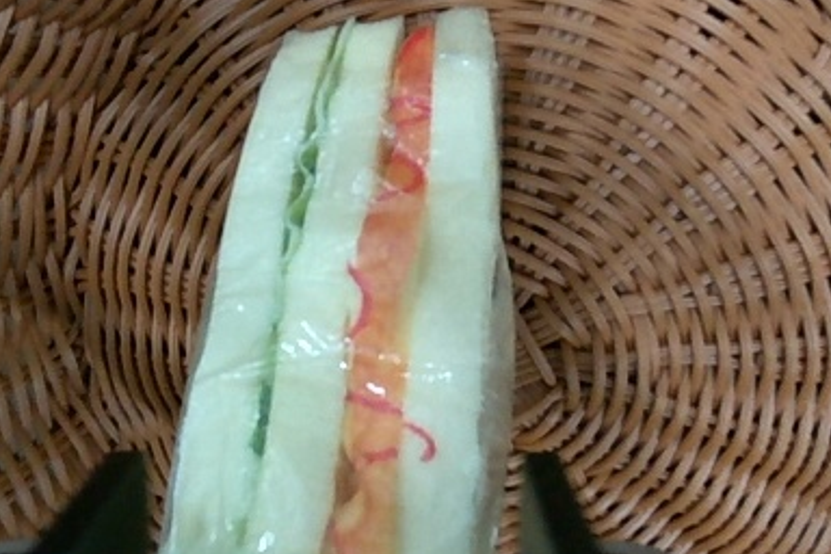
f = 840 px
How much do I need to move up or down, in my own frame, to center the gripper on the basket at pixel (745, 115)? No need to be exact. up by 0.07 metres
Lateral offset, tool tip to the basket at pixel (745, 115)? No need to be exact. right by 0.09 metres
Along the gripper's pointing direction, how far is the fingertip plane from the basket at pixel (745, 115)? No need to be exact. about 0.03 metres
